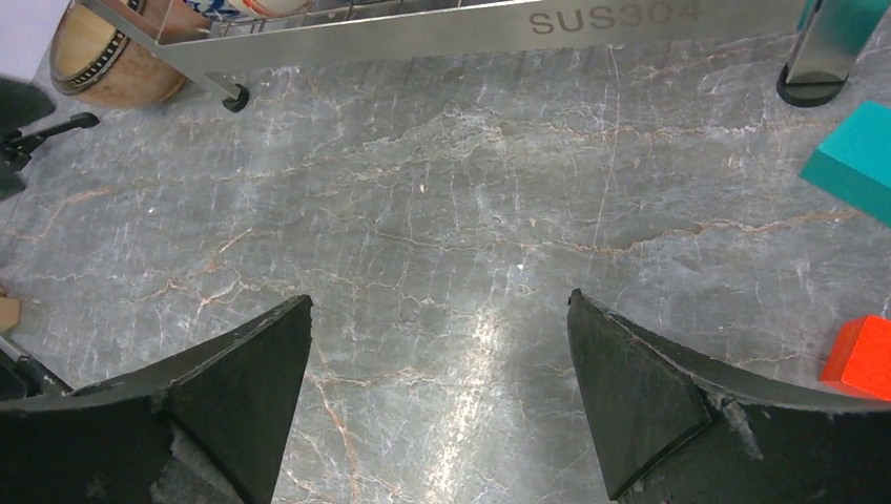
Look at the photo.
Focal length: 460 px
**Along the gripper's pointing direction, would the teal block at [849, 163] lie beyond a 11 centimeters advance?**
No

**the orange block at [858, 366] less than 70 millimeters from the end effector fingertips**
No

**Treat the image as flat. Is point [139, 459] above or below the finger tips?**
Below

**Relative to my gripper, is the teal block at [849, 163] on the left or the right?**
Right

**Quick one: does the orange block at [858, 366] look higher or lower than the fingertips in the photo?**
Lower

